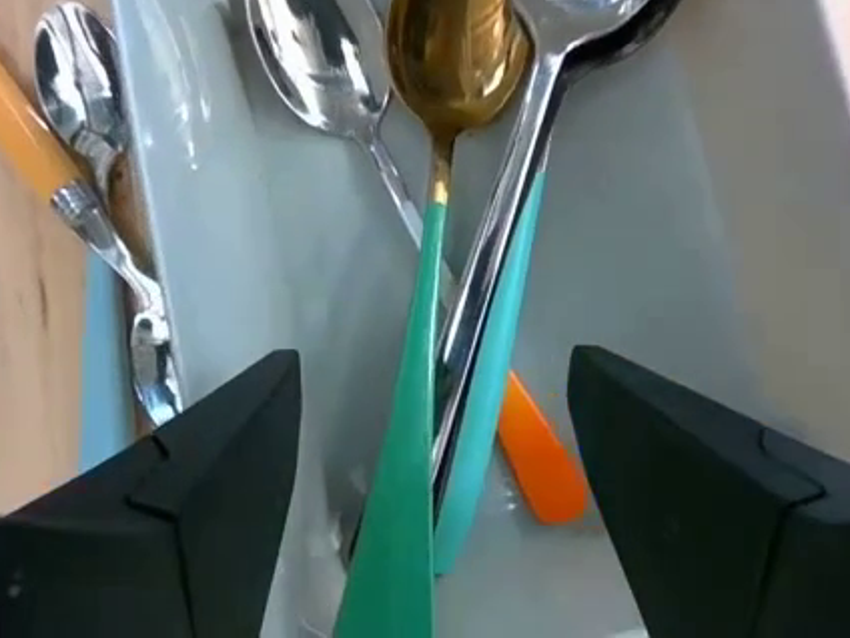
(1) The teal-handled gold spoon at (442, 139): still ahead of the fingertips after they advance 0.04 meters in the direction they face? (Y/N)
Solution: Y
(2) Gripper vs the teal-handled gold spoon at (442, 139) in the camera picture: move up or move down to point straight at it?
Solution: Up, toward the teal-handled gold spoon at (442, 139).
